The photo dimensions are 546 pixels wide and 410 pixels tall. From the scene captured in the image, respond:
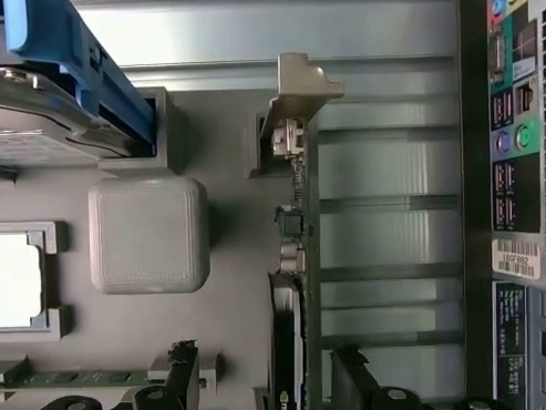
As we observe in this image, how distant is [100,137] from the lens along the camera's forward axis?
0.165 m

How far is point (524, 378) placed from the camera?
0.243 m

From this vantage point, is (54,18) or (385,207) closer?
(54,18)

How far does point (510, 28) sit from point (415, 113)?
0.191ft

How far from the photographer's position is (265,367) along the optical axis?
0.245 meters

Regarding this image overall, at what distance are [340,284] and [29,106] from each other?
19.0cm

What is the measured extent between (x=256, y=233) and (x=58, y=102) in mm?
147

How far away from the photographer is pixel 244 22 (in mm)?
253

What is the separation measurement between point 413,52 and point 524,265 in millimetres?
129

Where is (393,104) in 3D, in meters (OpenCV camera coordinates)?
(0.068, -0.057, 0.257)

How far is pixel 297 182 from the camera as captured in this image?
0.616 feet

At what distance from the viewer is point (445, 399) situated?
25.4cm

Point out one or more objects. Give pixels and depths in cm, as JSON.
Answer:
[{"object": "grey tray", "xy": [230, 247], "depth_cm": 24.5}, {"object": "gpu", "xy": [286, 347], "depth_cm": 17.0}]

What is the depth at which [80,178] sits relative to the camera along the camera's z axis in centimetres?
23.8

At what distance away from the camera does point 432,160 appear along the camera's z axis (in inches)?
10.11

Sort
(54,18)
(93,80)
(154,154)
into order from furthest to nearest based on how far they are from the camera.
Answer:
(154,154), (93,80), (54,18)

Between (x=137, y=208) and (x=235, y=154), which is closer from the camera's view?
(x=137, y=208)

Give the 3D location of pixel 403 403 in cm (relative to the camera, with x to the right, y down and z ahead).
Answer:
(3.0, 4.5, 9.9)
